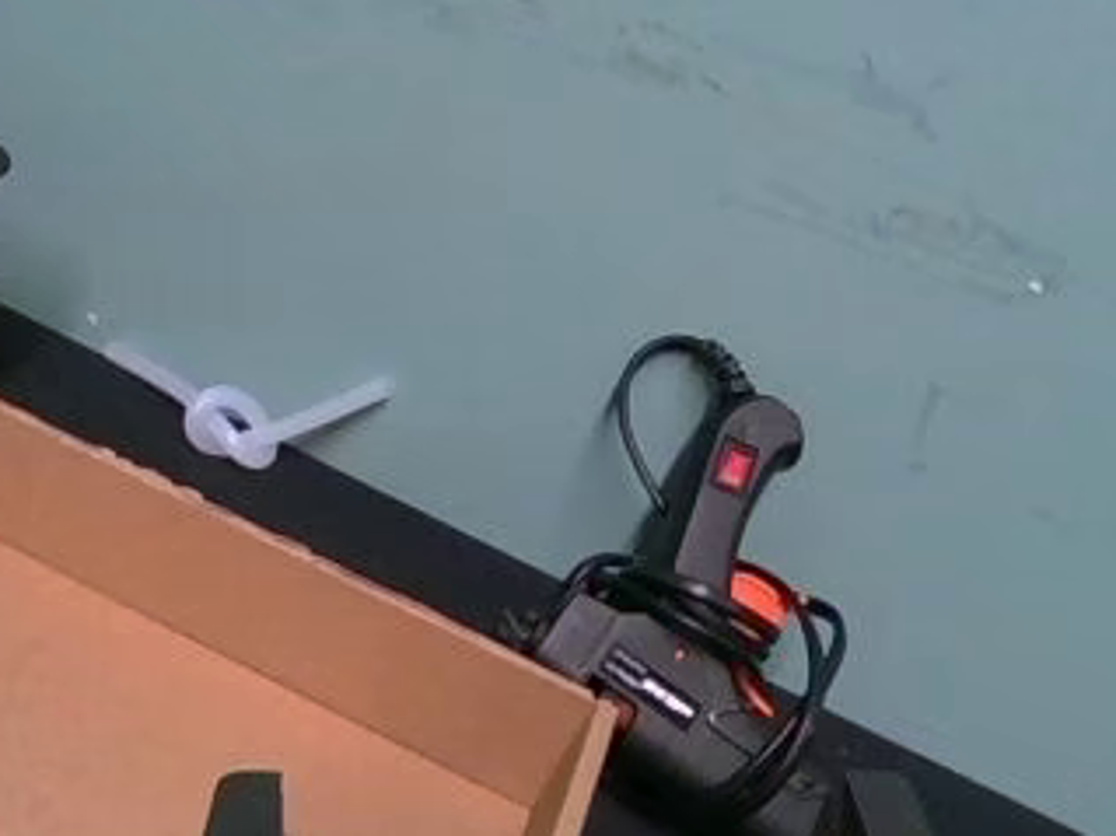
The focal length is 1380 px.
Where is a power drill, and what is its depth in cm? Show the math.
Location: (666, 627)
Edge pixels: (674, 811), (706, 340)
Apparent size = √((706 - 674)² + (811 - 340)²) = 472 px
Real size ≈ 13.3 cm
Distance from the camera = focal length × real size / apparent size = 1380 × 13.3 / 472 = 38.9 cm
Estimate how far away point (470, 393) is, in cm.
43.3
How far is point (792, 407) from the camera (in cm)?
40.2
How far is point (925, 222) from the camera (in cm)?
37.2
